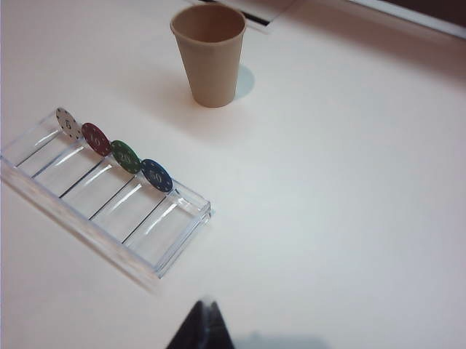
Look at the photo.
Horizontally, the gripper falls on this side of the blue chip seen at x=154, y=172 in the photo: right
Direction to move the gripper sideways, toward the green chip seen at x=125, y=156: left.
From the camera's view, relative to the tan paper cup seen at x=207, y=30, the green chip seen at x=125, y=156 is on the left.
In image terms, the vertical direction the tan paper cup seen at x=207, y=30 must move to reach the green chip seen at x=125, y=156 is down.
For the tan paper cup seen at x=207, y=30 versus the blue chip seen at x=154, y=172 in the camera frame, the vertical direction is up.
